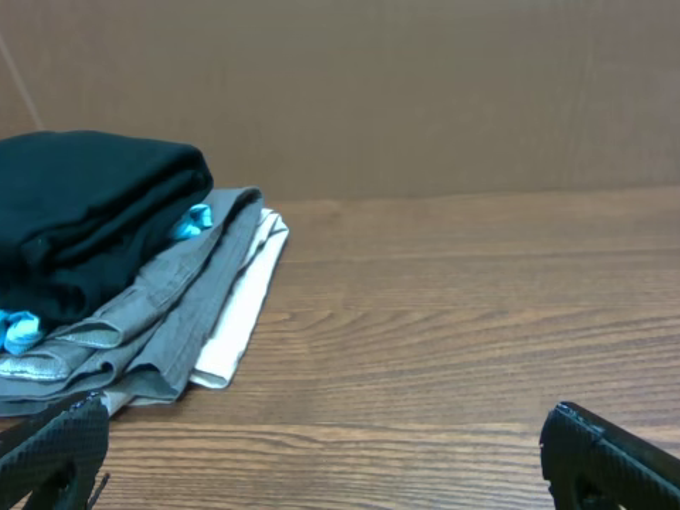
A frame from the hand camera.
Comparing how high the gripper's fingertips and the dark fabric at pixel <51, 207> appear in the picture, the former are lower.
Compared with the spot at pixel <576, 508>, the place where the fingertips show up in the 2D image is higher.
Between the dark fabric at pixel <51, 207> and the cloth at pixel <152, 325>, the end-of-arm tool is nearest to the cloth.
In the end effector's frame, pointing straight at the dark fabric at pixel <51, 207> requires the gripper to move down.
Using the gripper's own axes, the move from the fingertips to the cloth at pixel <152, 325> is 12.3 cm left, 11.2 cm down and 19.6 cm forward.
